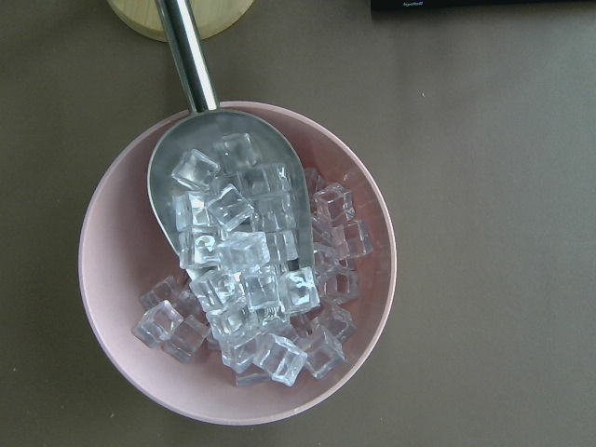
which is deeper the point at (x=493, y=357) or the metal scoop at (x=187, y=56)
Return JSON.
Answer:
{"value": "point at (x=493, y=357)"}
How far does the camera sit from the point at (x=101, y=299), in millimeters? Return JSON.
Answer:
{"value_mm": 282}
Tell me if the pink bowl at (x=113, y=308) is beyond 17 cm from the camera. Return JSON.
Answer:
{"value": true}
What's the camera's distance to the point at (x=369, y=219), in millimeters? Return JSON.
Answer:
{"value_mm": 291}
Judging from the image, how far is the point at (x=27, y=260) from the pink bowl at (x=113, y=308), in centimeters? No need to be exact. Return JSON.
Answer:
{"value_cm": 15}
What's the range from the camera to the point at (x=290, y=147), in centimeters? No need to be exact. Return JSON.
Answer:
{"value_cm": 25}
